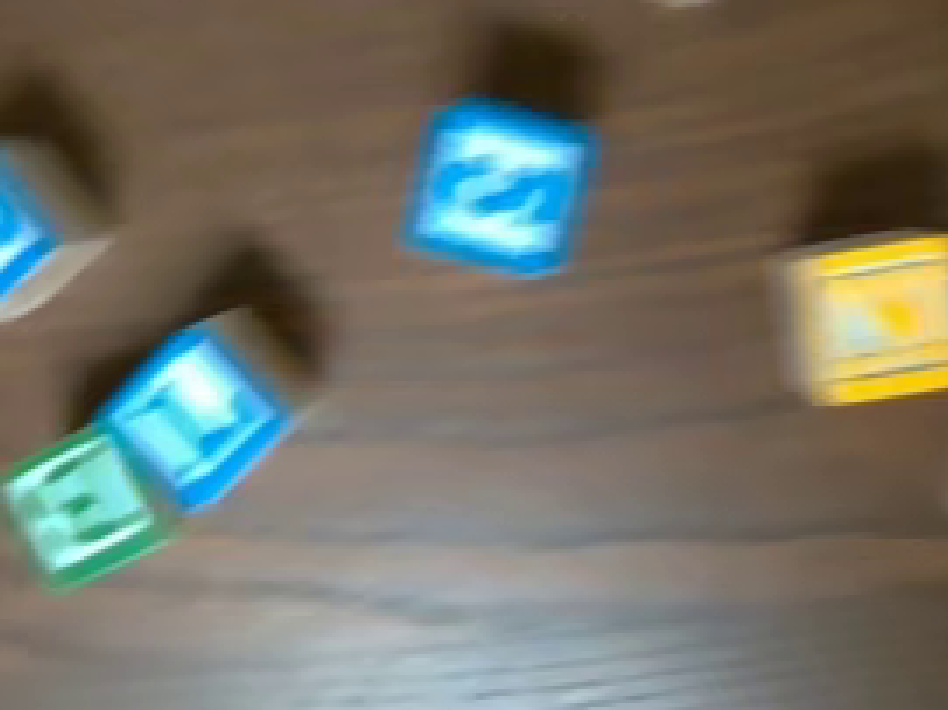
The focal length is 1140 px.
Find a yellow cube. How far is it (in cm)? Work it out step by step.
Location: (883, 295)
Opposite edges: (874, 239), (895, 395)
Apparent span = sqrt((895 - 874)^2 + (395 - 239)^2) = 157 px
Actual span ≈ 3.1 cm
Distance = focal length * actual span / apparent span = 1140 * 3.1 / 157 = 22.5 cm
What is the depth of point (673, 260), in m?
0.257
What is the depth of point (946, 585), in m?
0.260
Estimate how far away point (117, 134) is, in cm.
26.7
